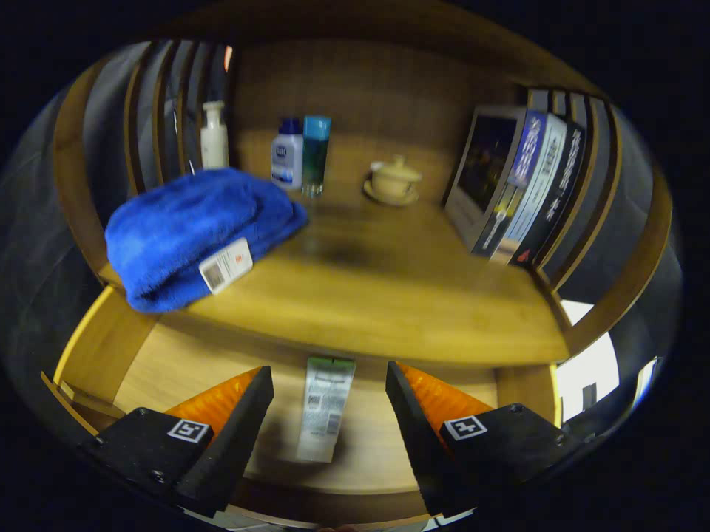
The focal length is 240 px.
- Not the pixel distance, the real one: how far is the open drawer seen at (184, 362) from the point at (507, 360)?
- 36.3 cm
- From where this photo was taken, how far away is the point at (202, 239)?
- 15.8 cm
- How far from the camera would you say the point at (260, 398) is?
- 10.6 cm
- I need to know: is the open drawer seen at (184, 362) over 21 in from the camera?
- No
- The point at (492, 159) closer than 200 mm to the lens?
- No
